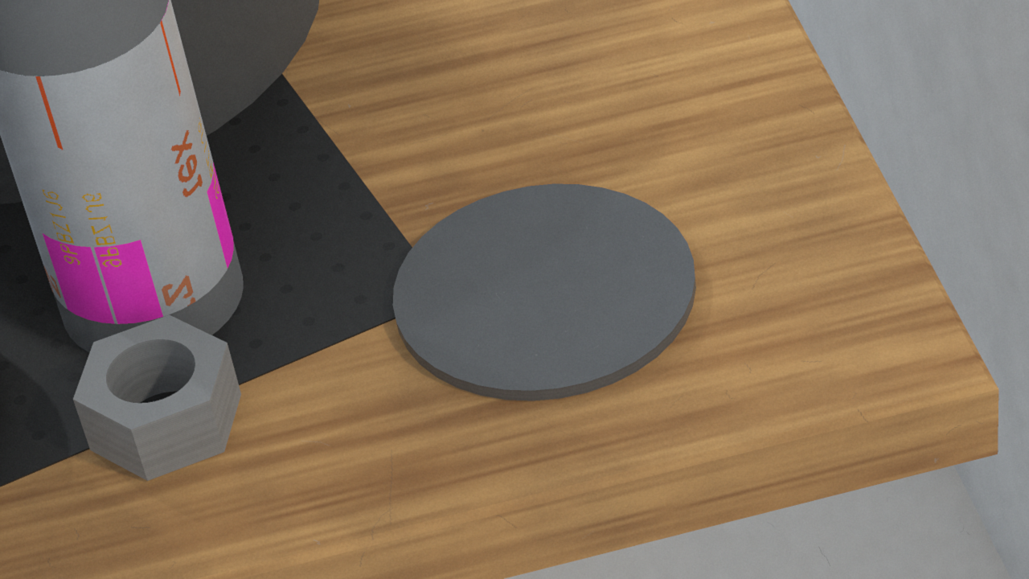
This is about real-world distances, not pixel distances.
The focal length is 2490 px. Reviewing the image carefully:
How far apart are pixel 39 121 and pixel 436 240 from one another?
0.13m

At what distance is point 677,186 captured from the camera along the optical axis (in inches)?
29.24

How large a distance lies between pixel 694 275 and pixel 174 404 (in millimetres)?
151

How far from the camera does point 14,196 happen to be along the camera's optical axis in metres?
0.77

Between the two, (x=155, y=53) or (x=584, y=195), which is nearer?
(x=155, y=53)

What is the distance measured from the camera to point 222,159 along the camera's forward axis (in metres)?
0.78

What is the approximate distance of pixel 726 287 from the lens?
0.71 meters

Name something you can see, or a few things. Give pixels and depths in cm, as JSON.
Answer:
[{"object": "nut", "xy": [170, 419], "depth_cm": 66.7}]

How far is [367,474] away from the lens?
670 millimetres

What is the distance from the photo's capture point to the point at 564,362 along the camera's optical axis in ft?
2.25

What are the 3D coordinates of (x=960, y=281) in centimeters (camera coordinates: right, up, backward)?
(28.6, 0.5, -159.7)

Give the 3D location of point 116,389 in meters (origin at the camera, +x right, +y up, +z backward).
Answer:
(-0.110, -0.028, -0.689)

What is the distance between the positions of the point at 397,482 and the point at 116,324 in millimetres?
99

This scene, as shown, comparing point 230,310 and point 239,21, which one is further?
point 239,21

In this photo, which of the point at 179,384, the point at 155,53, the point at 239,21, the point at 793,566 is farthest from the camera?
the point at 793,566

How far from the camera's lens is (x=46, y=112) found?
0.65 metres

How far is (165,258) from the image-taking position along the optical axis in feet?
2.27

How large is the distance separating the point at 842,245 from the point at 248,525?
0.619 ft
